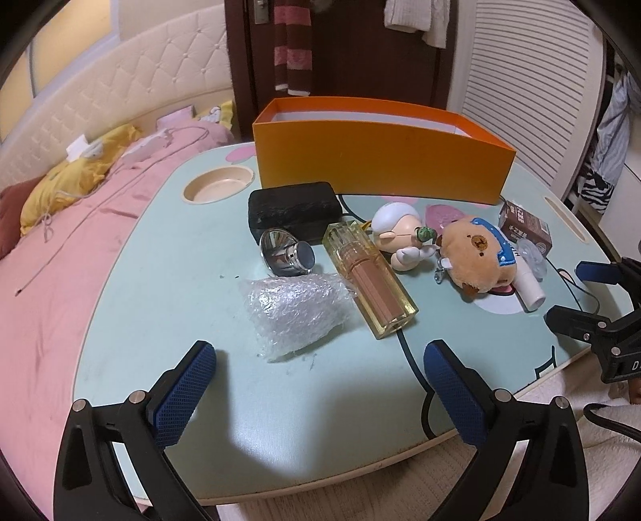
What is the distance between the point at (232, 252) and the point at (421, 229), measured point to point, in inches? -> about 4.7 in
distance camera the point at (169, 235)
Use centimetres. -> about 17.7 cm
